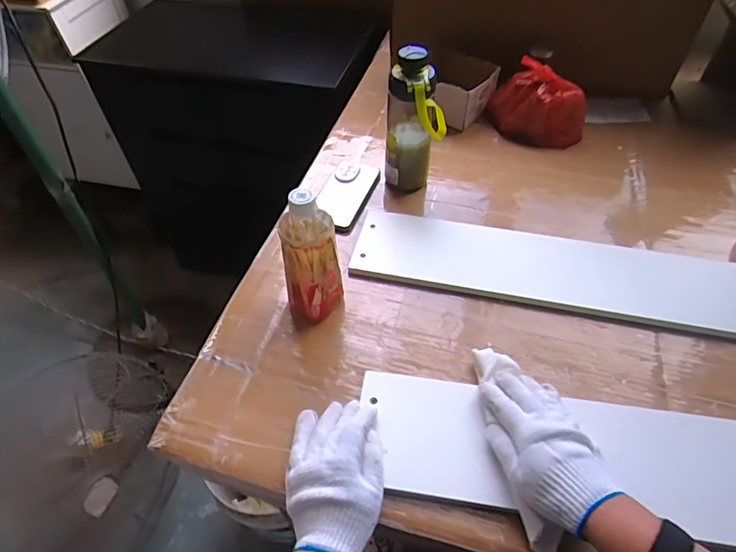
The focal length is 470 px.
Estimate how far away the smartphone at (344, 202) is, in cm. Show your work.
Opposite edges: (372, 166), (336, 230)
Actual size parallel to the image plane ≈ 12.4 cm
Apparent size = √((372 - 336)² + (230 - 166)²) = 73 px
Depth = focal length × actual size / apparent size = 470 × 12.4 / 73 = 79.8 cm
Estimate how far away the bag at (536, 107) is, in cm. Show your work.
Opposite edges: (502, 84), (580, 140)
Actual size parallel to the image plane ≈ 18.5 cm
Apparent size = √((580 - 502)² + (140 - 84)²) = 96 px
Depth = focal length × actual size / apparent size = 470 × 18.5 / 96 = 90.6 cm
